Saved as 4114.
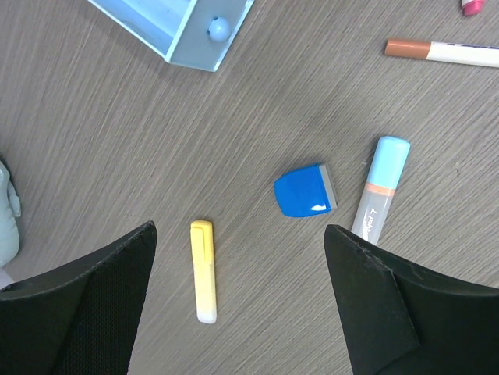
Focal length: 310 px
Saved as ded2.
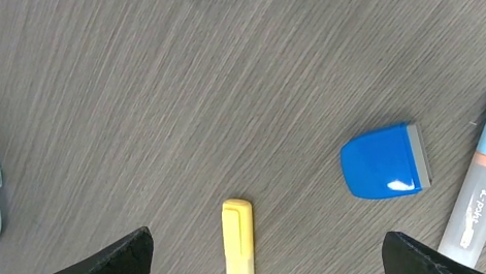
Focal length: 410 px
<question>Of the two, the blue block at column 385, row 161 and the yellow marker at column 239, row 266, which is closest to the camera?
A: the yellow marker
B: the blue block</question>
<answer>B: the blue block</answer>
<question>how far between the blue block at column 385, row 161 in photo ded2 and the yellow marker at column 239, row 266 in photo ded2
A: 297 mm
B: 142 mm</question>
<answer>B: 142 mm</answer>
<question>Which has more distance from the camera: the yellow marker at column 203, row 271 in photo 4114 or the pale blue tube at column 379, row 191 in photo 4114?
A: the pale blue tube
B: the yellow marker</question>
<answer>B: the yellow marker</answer>
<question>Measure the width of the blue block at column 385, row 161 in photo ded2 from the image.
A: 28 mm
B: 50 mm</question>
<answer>B: 50 mm</answer>
